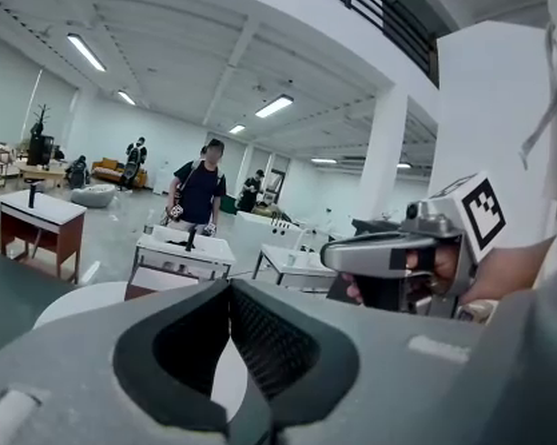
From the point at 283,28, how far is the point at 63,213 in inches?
90.92

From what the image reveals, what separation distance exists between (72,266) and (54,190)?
9.541ft

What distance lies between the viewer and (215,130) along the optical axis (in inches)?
181.36

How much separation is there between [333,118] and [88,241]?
4186 millimetres

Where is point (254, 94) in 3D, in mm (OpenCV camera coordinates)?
(-358, -2299, 3147)

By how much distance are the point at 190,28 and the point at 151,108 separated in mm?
3285

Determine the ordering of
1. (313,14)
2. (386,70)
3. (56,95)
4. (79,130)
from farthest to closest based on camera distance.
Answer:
(79,130), (56,95), (386,70), (313,14)

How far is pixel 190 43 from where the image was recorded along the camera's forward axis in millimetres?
1768

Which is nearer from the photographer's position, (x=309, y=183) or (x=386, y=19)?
(x=386, y=19)

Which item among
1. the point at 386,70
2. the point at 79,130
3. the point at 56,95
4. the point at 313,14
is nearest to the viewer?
the point at 313,14

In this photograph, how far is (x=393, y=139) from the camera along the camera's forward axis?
176.8cm

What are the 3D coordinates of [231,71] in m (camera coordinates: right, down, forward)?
(-0.545, -1.982, 2.133)

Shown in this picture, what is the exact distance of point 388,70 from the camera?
157.4cm

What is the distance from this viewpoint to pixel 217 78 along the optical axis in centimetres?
268.0

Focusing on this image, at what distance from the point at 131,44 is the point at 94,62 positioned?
680mm

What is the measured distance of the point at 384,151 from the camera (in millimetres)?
1789

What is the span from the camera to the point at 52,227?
2.775 feet

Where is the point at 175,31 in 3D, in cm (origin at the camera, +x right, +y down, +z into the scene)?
(-113.9, -227.6, 151.9)

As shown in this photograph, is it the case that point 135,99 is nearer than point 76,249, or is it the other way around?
point 76,249

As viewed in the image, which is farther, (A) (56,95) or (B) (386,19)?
(A) (56,95)

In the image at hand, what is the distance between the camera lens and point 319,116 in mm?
3457

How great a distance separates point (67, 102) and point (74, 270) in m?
4.95

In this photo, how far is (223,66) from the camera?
7.529ft
